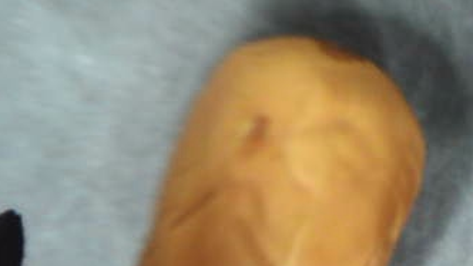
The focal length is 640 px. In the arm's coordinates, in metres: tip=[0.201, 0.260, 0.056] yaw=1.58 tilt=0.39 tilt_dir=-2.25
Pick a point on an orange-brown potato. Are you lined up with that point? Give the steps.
Orange-brown potato: at (292, 184)
Going straight down, the gripper lands at: (263, 230)
Gap right in the picture ~ 0.008 m
Gap up in the picture ~ 0.012 m
Picture right, in the arm's axes = (cos(yaw), sin(yaw)) = (cos(1.58), sin(1.58)) = (-0.009, 1.000)
Picture up, in the arm's axes = (-sin(yaw), cos(yaw)) = (-1.000, -0.009)
Move = gap right * picture right + gap up * picture up = 0.008 * (-0.009, 1.000) + 0.012 * (-1.000, -0.009) = (-0.012, 0.008) m
Target = tip + move = (0.201, 0.260) + (-0.012, 0.008) = (0.189, 0.268) m
Distance to move = sqrt((-0.012)**2 + 0.008**2) = 0.014 m
Lined up (within 0.02 m)? 0.014 < 0.02, so yes
